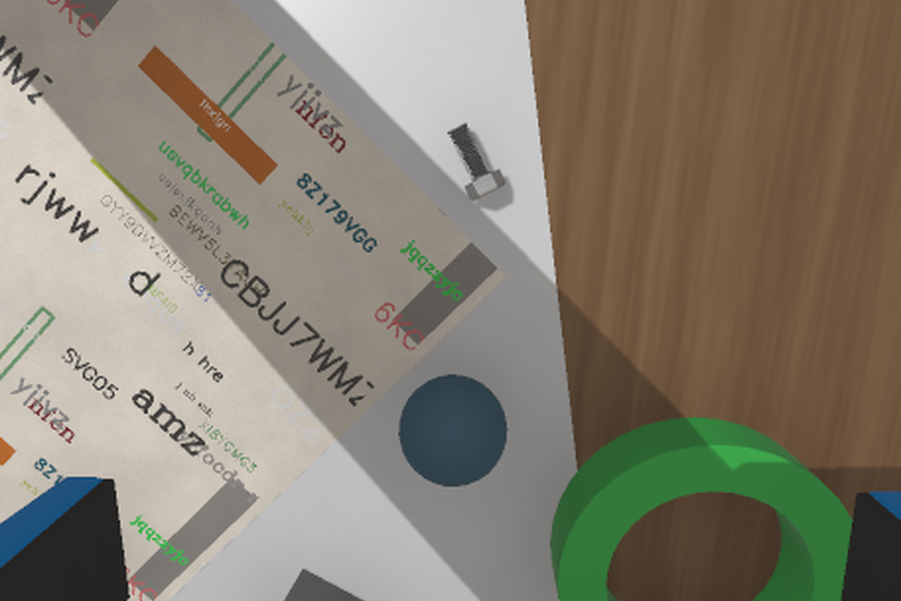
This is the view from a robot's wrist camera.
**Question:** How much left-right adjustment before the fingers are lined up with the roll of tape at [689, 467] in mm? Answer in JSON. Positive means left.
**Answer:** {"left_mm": -77}

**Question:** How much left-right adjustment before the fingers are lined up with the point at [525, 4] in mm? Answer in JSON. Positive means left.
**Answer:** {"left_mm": -17}

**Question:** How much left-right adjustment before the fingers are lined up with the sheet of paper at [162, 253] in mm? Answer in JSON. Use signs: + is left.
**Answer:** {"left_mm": 123}

